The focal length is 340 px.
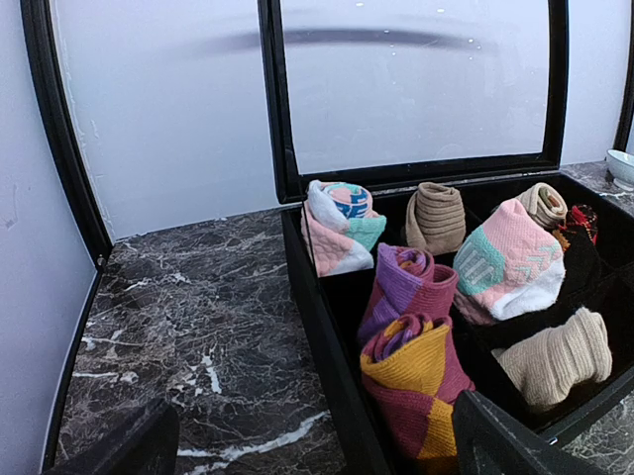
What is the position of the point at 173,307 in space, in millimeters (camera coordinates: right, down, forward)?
(-128, 65, 301)

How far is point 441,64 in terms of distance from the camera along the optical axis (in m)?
0.434

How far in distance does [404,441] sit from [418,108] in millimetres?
449

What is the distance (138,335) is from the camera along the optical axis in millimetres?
270

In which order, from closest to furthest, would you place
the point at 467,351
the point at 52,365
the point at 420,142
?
1. the point at 467,351
2. the point at 52,365
3. the point at 420,142

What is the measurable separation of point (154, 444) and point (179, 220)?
0.423m

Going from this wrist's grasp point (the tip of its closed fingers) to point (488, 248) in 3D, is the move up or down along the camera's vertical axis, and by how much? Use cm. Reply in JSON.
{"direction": "up", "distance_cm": 4.8}

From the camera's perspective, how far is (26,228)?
0.928 ft

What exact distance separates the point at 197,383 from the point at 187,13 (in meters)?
0.398

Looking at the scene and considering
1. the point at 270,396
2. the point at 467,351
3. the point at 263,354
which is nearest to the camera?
the point at 467,351

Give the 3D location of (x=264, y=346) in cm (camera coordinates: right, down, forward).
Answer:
(-3.4, 8.5, 25.8)

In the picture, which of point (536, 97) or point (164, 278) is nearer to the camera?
point (164, 278)

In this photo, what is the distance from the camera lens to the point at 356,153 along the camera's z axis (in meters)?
0.472

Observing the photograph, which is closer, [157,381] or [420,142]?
[157,381]

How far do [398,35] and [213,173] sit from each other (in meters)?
0.320

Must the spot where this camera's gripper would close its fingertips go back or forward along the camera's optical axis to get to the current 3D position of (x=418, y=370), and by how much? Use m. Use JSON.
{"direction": "forward", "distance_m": 0.041}

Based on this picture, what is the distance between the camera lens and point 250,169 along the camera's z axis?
0.456m

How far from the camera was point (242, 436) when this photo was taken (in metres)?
0.191

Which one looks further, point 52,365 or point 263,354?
point 52,365

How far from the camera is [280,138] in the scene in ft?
0.882

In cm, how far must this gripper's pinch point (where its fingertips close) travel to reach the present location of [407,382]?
5.8

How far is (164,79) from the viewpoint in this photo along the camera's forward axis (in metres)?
0.364

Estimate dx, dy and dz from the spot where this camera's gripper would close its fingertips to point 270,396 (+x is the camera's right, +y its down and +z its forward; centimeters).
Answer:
(-2.9, 5.6, 12.6)

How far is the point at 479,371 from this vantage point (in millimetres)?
169

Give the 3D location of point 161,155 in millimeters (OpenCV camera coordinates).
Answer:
(-194, -109, 412)

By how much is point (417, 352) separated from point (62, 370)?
1.193 ft

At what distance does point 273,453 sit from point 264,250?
0.226 m
